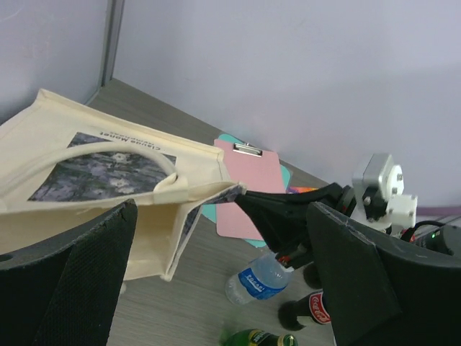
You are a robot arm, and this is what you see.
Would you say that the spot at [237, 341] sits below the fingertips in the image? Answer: Yes.
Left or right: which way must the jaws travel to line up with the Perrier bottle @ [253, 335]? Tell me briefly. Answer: Right for the Perrier bottle @ [253, 335].
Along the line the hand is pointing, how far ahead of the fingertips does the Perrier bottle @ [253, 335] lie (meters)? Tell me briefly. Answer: 0.010m forward.
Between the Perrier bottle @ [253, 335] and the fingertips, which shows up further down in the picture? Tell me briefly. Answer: The Perrier bottle @ [253, 335] is further down in the picture.
